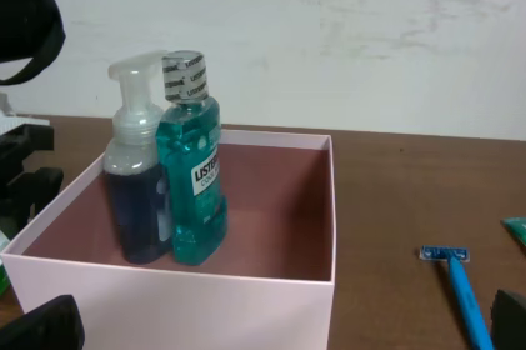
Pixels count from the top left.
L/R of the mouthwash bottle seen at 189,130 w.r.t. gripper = left
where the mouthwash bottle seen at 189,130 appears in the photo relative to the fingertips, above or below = above
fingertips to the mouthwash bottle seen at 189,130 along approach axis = 212 millimetres
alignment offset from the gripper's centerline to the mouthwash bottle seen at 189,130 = left: 66 millimetres and down: 28 millimetres
